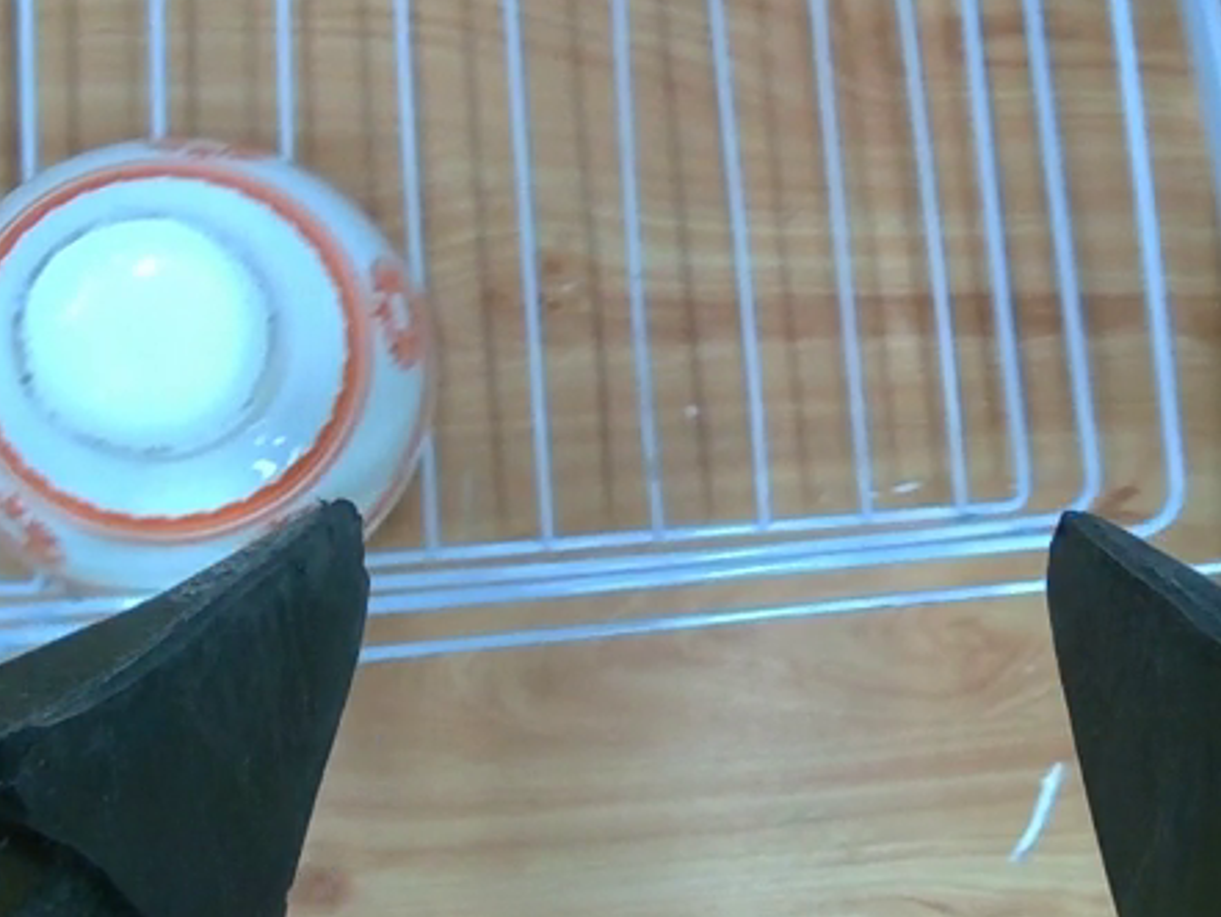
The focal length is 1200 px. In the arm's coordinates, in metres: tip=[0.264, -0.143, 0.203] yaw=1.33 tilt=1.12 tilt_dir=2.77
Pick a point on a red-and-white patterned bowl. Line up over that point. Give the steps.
Red-and-white patterned bowl: at (175, 360)
Going straight down, the gripper lands at: (519, 601)
Offset right in the image ≈ -0.080 m
Offset up in the image ≈ 0.040 m
Image right, in the arm's axes = (cos(yaw), sin(yaw)) = (cos(1.33), sin(1.33)) = (0.238, 0.971)
Image up, in the arm's axes = (-sin(yaw), cos(yaw)) = (-0.971, 0.238)
Move = offset right * image right + offset up * image up = -0.080 * (0.238, 0.971) + 0.040 * (-0.971, 0.238) = (-0.058, -0.068) m
Goal = tip + move = (0.264, -0.143) + (-0.058, -0.068) = (0.206, -0.211) m
Distance to move = sqrt((-0.058)^2 + (-0.068)^2) = 0.089 m
Lined up before the move (within 0.02 m)? 0.089 >= 0.02, so no
